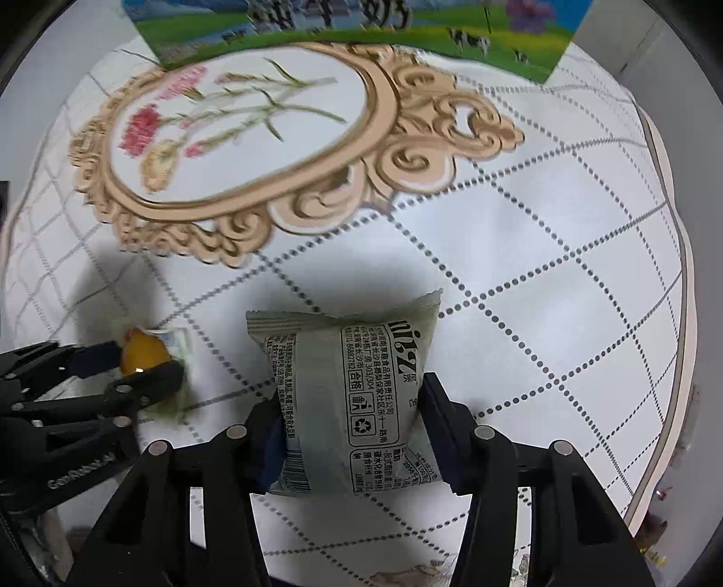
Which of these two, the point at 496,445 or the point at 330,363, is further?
the point at 330,363

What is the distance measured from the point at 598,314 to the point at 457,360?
0.107m

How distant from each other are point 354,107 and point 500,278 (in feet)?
0.501

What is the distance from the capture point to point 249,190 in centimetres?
16.7

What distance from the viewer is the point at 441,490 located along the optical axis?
13.3 centimetres

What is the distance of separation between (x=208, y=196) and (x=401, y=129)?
0.144m

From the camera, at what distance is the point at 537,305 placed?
0.465 ft

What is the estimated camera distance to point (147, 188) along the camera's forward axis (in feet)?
0.591

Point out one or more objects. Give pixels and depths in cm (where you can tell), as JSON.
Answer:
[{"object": "yellow snack", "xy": [139, 355]}, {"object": "grey-green snack packet", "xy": [348, 398], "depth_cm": 9.5}]

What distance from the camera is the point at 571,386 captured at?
0.133 m

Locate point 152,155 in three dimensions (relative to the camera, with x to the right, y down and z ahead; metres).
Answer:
(-0.193, -0.140, 0.176)

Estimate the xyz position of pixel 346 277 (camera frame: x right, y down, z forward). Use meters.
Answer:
(-0.008, -0.016, 0.159)

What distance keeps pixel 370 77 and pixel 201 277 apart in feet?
0.645

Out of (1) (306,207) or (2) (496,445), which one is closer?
(2) (496,445)

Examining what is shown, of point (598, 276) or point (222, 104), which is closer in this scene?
point (598, 276)

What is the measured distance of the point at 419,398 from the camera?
10.1 cm

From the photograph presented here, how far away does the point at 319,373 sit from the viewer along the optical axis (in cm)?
9.8

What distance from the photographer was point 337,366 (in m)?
0.099
